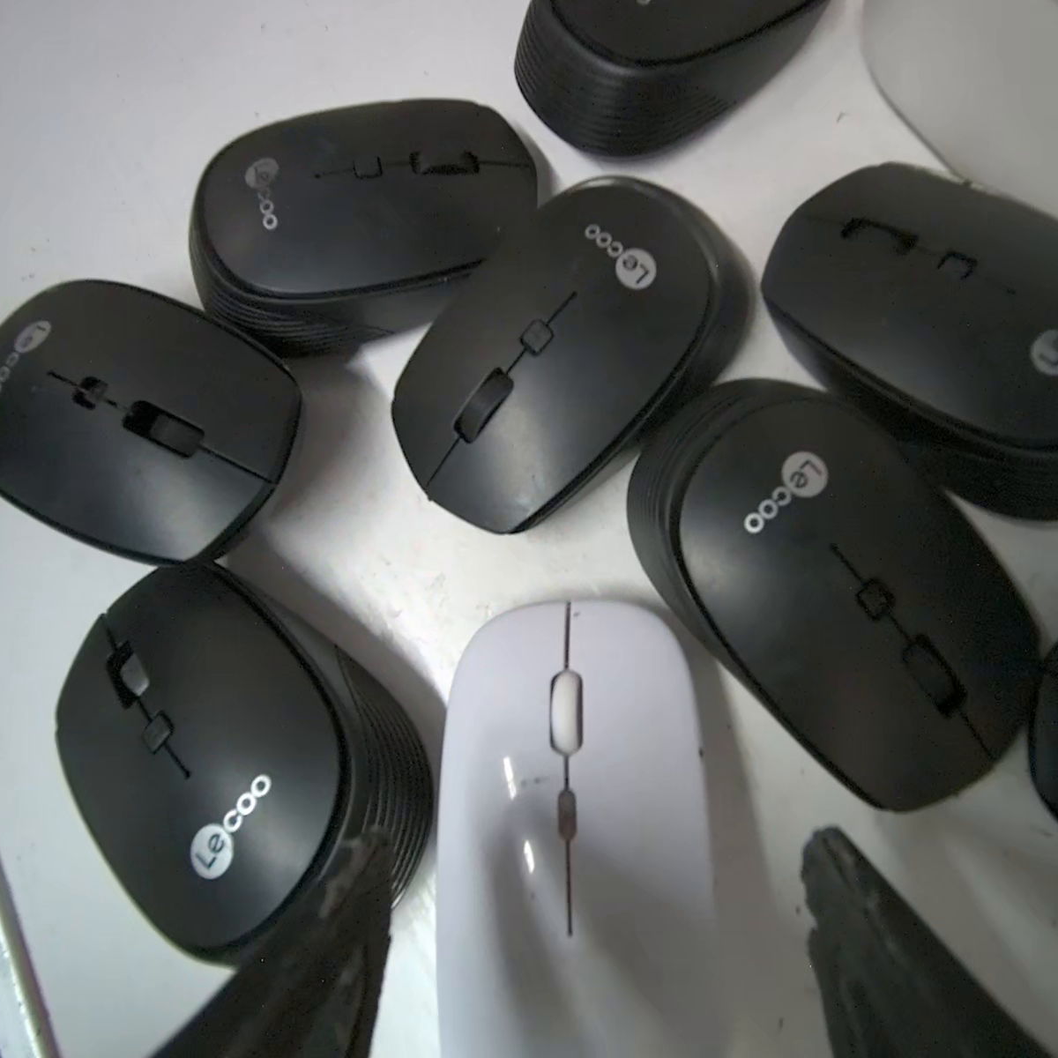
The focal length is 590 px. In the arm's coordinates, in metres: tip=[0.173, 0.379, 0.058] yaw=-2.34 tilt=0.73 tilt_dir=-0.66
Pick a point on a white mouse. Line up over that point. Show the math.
White mouse: pixel (585, 975)
Spot straight below the gripper: (617, 829)
Offset right in the image ≈ -0.006 m
Offset up in the image ≈ -0.024 m
Image right, in the arm's axes = (cos(yaw), sin(yaw)) = (cos(-2.34), sin(-2.34)) = (-0.696, -0.718)
Image up, in the arm's axes = (-sin(yaw), cos(yaw)) = (0.718, -0.696)
Move = offset right × image right + offset up × image up = -0.006 × (-0.696, -0.718) + (-0.024) × (0.718, -0.696) = (-0.013, 0.021) m
New position = tip + move = (0.173, 0.379) + (-0.013, 0.021) = (0.160, 0.400) m
Length of the move = √((-0.013)² + 0.021²) = 0.025 m
Lined up before the move (within 0.02 m)? 0.025 ≥ 0.02, so no
